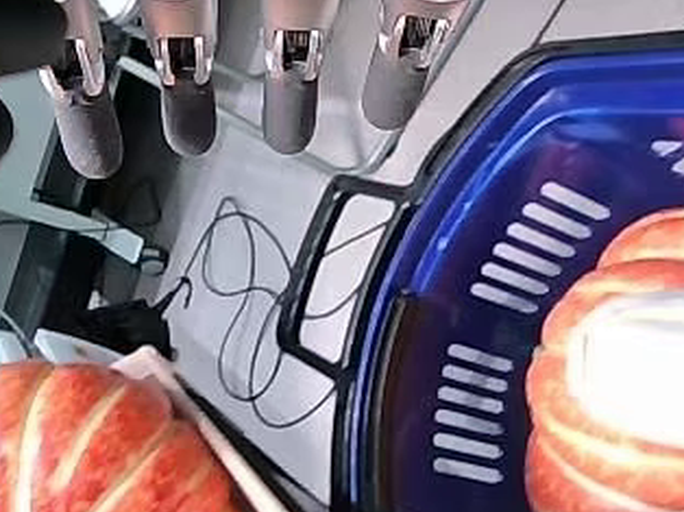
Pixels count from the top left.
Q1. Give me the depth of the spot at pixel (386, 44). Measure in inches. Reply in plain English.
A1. 6.2 inches from the camera.

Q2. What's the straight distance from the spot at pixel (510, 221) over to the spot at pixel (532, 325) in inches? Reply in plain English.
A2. Straight line: 3.5 inches.

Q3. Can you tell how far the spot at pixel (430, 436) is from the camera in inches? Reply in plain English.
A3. Estimated at 19.5 inches.

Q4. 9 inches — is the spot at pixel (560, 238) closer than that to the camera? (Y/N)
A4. N.

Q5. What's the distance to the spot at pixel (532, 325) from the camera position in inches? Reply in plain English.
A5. The spot at pixel (532, 325) sits about 20.1 inches away.

